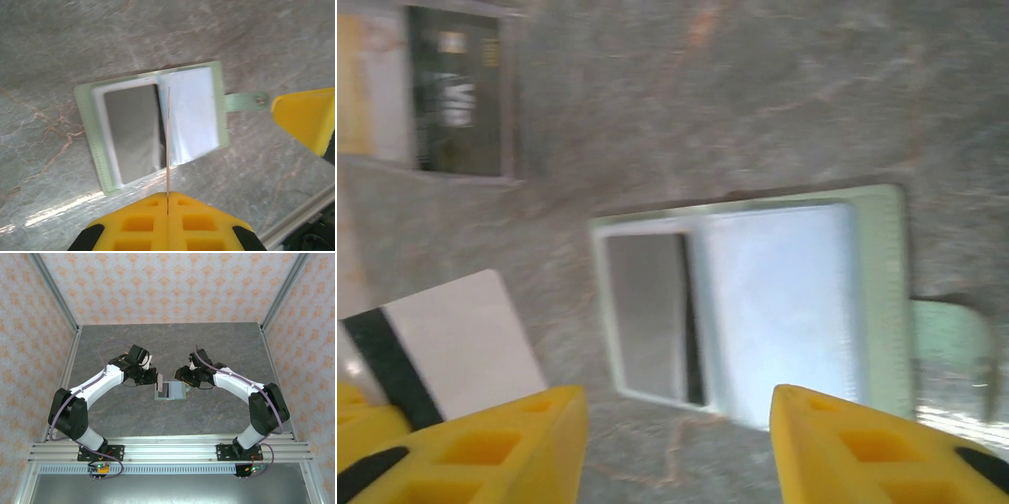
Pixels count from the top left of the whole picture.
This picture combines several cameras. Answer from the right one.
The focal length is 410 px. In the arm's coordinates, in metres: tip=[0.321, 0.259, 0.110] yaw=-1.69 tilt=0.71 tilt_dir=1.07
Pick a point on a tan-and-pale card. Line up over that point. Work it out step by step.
Tan-and-pale card: at (368, 84)
Going straight down, the gripper lands at: (817, 303)
Offset right in the image ~ -0.270 m
Offset up in the image ~ 0.102 m
Image right, in the arm's axes = (cos(yaw), sin(yaw)) = (cos(-1.69), sin(-1.69)) = (-0.119, -0.993)
Image up, in the arm's axes = (-sin(yaw), cos(yaw)) = (0.993, -0.119)
Move = offset right * image right + offset up * image up = -0.270 * (-0.119, -0.993) + 0.102 * (0.993, -0.119) = (0.133, 0.256) m
New position = tip + move = (0.321, 0.259) + (0.133, 0.256) = (0.454, 0.515) m
Length of the move = sqrt(0.133**2 + 0.256**2) = 0.288 m
Lined up before the move (within 0.02 m)? 0.288 >= 0.02, so no
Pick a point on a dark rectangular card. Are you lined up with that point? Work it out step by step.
Dark rectangular card: at (458, 94)
Going straight down, the gripper lands at: (817, 303)
Offset right in the image ~ -0.216 m
Offset up in the image ~ 0.094 m
Image right, in the arm's axes = (cos(yaw), sin(yaw)) = (cos(-1.69), sin(-1.69)) = (-0.119, -0.993)
Image up, in the arm's axes = (-sin(yaw), cos(yaw)) = (0.993, -0.119)
Move = offset right * image right + offset up * image up = -0.216 * (-0.119, -0.993) + 0.094 * (0.993, -0.119) = (0.119, 0.203) m
New position = tip + move = (0.321, 0.259) + (0.119, 0.203) = (0.440, 0.462) m
Length of the move = sqrt(0.119**2 + 0.203**2) = 0.235 m
Lined up (within 0.02 m)? 0.235 >= 0.02, so no
